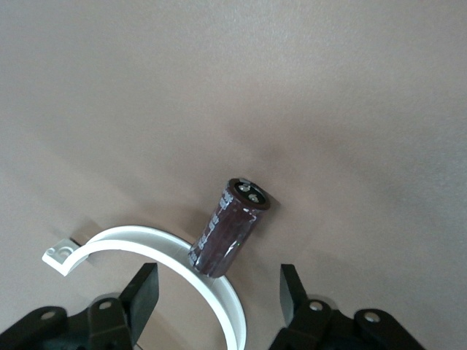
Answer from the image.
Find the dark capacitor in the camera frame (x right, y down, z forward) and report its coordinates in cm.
(-0.4, 2.9, 16.6)
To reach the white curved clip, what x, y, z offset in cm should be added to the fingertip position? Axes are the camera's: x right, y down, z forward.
(-3.4, -1.1, 3.3)
